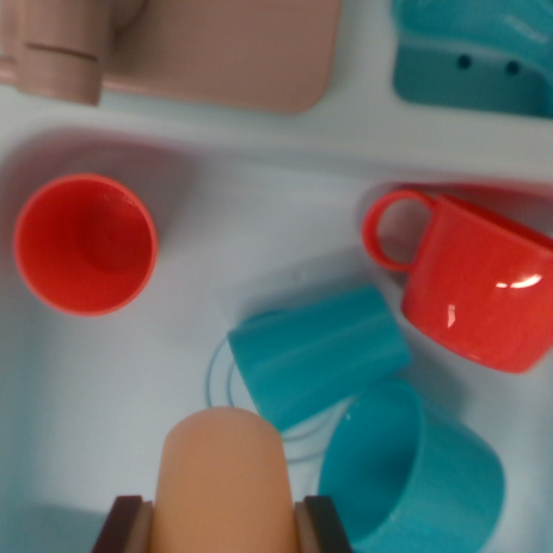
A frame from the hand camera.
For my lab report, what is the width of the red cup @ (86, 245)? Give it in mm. roughly 41 mm
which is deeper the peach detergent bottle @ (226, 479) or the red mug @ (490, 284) That would be the red mug.
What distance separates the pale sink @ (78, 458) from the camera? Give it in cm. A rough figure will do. I'd say 27 cm.
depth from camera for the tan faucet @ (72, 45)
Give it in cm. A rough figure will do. Roughly 15 cm.
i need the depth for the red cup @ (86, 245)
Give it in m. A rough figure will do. I'd estimate 0.26 m.
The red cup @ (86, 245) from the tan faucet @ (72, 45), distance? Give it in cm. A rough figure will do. About 12 cm apart.
